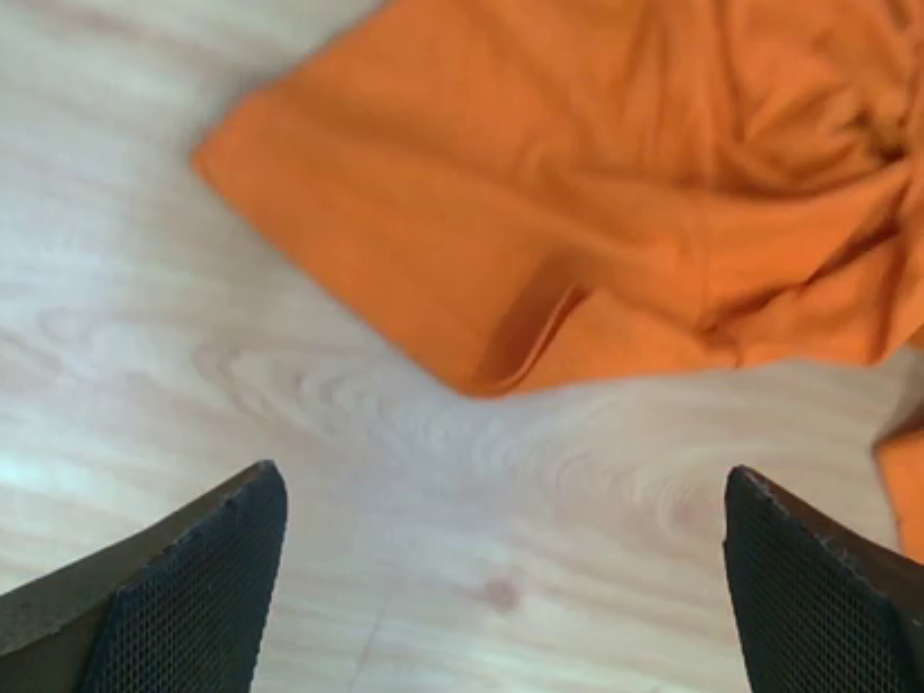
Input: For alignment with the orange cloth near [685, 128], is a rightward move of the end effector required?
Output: Yes.
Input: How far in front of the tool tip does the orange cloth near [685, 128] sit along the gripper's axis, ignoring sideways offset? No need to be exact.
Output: ~7 inches.
